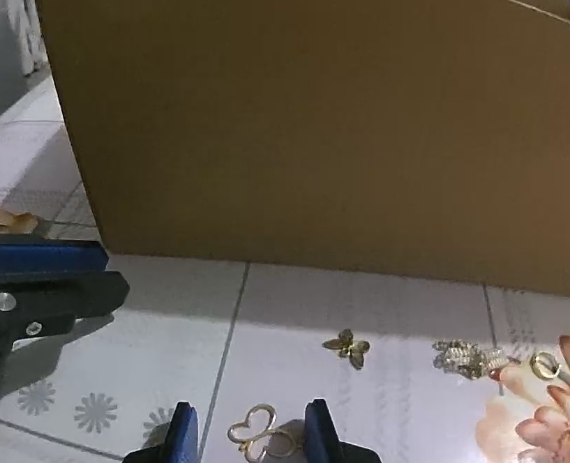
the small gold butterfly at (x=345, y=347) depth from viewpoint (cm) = 14.2
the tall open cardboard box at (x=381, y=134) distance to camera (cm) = 12.3
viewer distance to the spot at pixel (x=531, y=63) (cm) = 9.9
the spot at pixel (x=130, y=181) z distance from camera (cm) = 14.3
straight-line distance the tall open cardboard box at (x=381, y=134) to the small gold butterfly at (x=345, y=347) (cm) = 7.2
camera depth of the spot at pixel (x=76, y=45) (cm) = 10.8
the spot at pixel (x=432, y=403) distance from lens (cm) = 12.7
